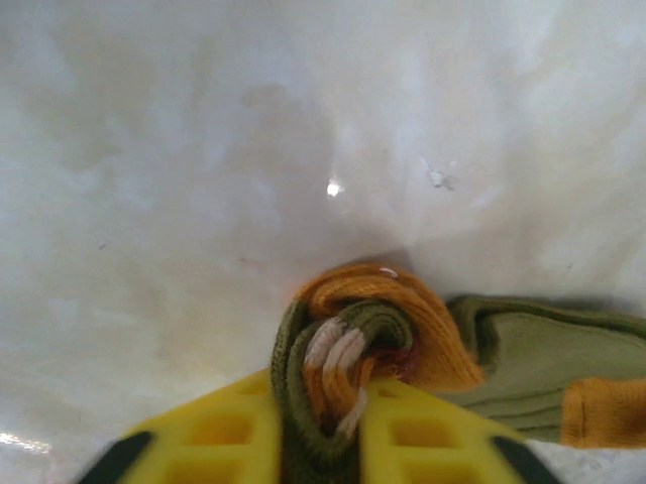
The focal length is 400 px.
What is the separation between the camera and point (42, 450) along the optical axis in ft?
0.356

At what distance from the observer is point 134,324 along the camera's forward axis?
88 millimetres

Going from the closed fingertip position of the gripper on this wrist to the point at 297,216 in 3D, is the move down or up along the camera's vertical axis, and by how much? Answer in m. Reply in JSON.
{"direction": "up", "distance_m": 0.040}

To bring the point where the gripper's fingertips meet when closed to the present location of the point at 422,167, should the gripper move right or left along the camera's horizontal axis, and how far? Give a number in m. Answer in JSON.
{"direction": "right", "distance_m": 0.022}

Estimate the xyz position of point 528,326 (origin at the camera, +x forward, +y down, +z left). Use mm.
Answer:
(126, 26, -68)

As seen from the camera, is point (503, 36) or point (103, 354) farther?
point (103, 354)

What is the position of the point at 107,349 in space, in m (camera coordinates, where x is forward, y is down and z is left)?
(0.091, 0.024, 0.048)

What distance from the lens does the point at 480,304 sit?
0.121m

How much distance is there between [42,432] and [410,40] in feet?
0.415

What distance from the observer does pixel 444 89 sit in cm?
7.4

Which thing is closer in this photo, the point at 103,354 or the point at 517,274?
the point at 103,354

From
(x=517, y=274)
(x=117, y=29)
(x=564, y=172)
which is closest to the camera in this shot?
(x=117, y=29)

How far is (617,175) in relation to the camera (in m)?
0.105

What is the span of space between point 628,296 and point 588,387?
2.02 inches

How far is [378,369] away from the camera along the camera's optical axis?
0.285ft

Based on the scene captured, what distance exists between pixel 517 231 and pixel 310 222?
0.061 meters

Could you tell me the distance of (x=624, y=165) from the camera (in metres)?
0.103

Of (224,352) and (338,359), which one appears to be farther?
(224,352)

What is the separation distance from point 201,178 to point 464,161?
0.056m

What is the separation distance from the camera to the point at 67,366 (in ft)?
0.298

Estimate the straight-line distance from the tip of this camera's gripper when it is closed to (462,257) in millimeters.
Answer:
52

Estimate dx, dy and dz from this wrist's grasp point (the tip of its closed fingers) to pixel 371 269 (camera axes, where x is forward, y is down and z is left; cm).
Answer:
(0.4, -2.8, -1.3)

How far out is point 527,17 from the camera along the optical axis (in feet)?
0.228

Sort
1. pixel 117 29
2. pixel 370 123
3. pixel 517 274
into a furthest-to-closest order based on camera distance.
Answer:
pixel 517 274 > pixel 370 123 > pixel 117 29

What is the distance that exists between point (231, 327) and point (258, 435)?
1.51 inches

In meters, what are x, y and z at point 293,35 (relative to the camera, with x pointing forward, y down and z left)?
(0.060, -0.032, 0.004)

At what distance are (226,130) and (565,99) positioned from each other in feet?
0.234
